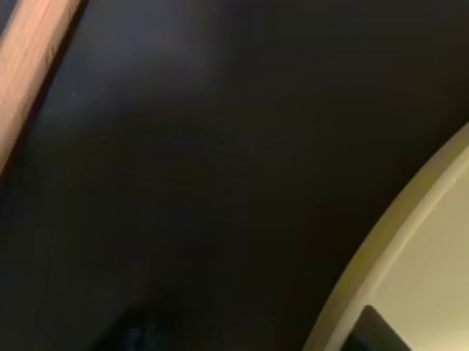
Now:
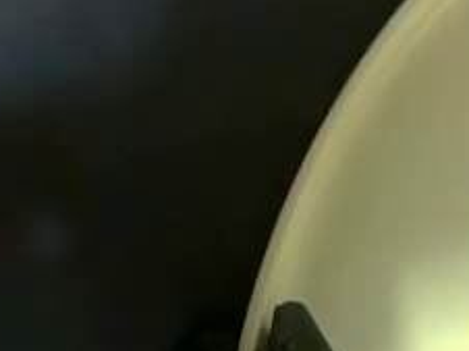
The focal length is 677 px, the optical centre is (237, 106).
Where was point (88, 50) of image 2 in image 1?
out of view
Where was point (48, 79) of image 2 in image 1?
[204, 19]
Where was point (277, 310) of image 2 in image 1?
on the gripper
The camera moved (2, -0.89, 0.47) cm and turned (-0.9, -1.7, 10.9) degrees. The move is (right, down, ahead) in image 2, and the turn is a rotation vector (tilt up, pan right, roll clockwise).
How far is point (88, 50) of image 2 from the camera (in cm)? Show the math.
Match in image 1: out of view, so can't triangulate
Depth ≈ 8.7 cm
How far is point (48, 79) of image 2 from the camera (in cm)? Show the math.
Match in image 1: (204, 19)
Lens distortion: small
Corrected for the turn = (204, 19) rotated by (0.9, 1.7, -10.9) degrees = (207, 14)
Parallax in x = 207 - 48 = 159 px
Pixels from centre = 207 - 237 = -30 px
Depth = (focal length * move right - pixels from centre * move ahead) / parallax = (677 * 2 - (-30) * 0.47) / 159 = (1354 - (-14.1)) / 159 = 1368.1 / 159 = 8.6 cm
